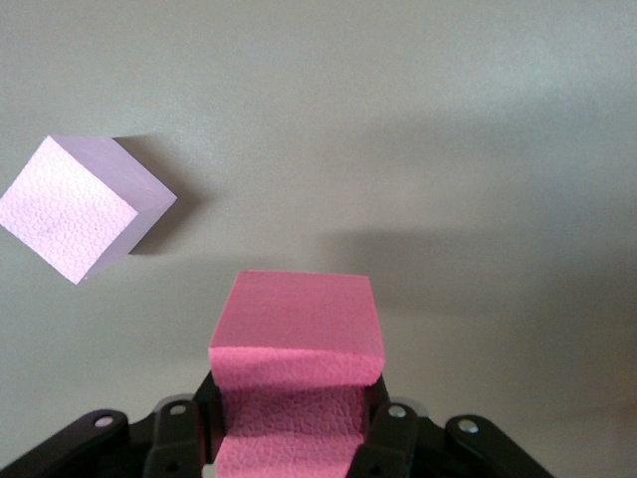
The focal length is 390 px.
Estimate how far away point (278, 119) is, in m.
0.257
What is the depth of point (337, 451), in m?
0.137
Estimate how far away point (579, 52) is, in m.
0.243
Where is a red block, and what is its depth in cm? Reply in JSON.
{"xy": [297, 329], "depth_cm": 13.2}
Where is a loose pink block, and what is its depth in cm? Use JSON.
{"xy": [75, 207], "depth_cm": 20.9}
